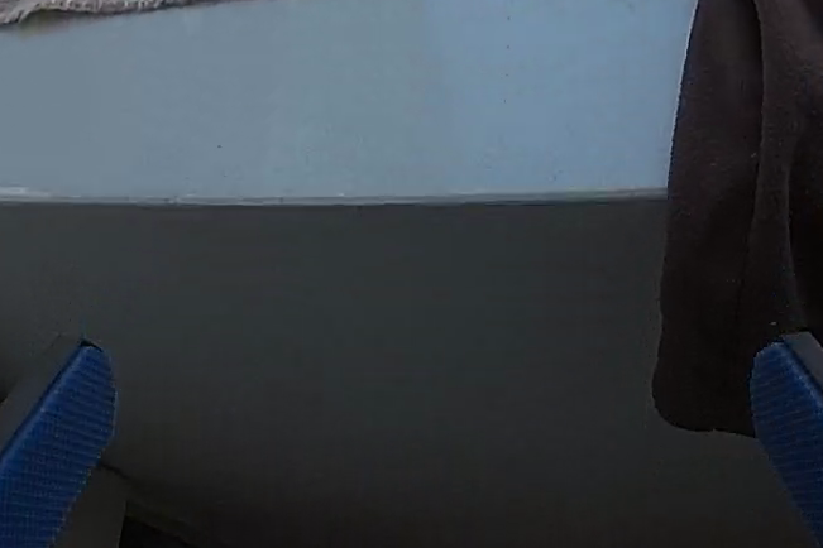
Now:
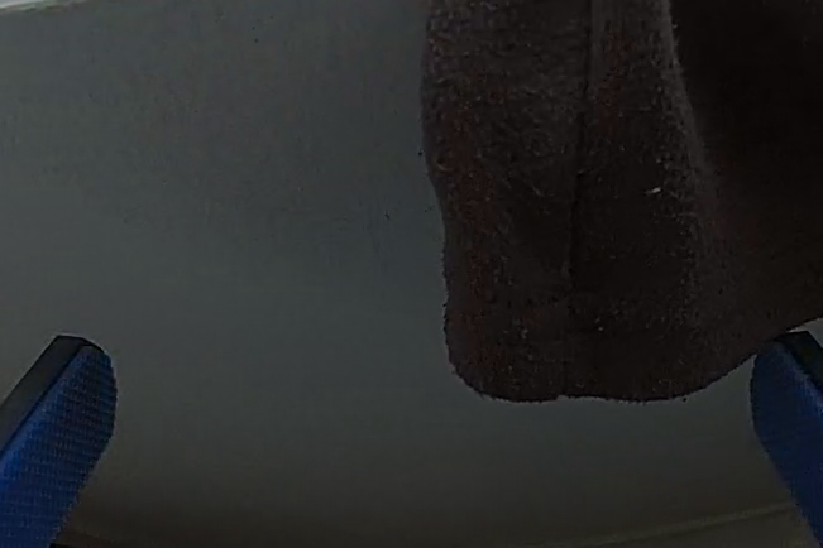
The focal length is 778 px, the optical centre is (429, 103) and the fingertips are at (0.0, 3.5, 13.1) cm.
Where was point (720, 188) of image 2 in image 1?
[808, 325]
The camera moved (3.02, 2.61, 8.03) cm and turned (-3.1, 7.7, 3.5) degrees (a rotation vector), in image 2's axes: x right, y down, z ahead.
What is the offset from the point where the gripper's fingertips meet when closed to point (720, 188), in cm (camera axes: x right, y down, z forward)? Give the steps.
Same point in image 1: (808, 325)
Lens distortion: too large to triangulate
Estimated depth ≈ 9.1 cm
Right of the camera ≈ 3.6 cm
Down from the camera ≈ 1.0 cm
Offset = (right, down, depth) - fingertips = (3.6, 1.0, 9.1) - (0.0, 3.5, 13.1) = (3.6, -2.5, -4.0) cm
Is that point where the fingertips would close? no
